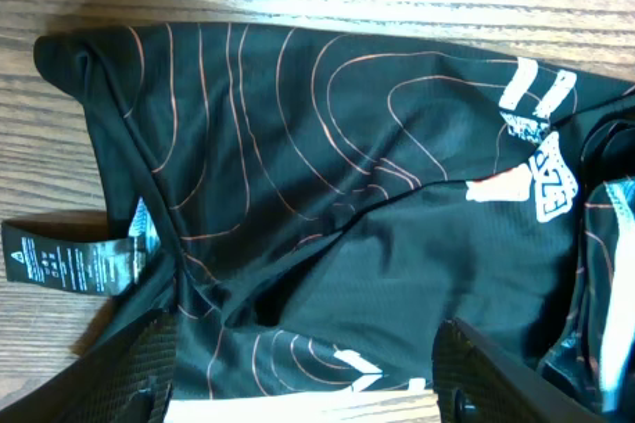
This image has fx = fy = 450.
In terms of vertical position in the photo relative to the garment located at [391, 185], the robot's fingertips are further down.
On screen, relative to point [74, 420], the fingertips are higher.
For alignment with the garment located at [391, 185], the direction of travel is right.
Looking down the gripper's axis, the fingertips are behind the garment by 9.1 centimetres.
